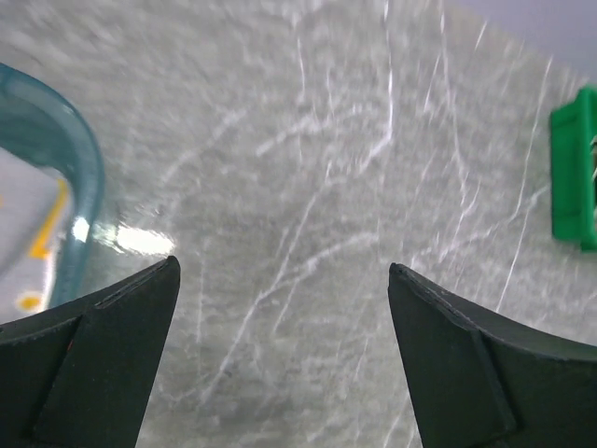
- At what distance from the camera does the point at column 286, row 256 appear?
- 38 cm.
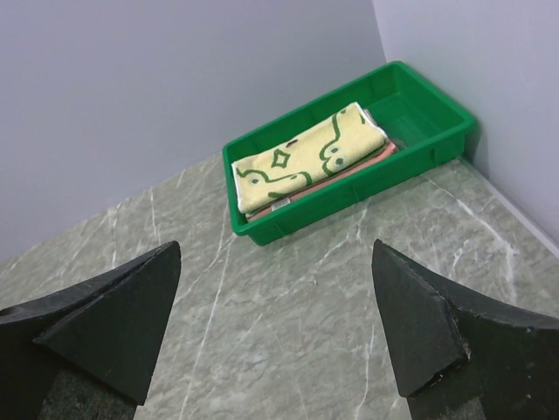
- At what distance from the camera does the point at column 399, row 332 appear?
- 11 cm.
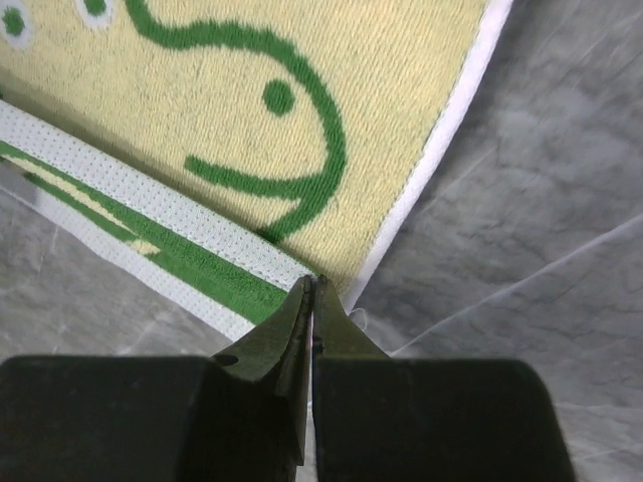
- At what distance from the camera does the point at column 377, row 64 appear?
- 12 cm.
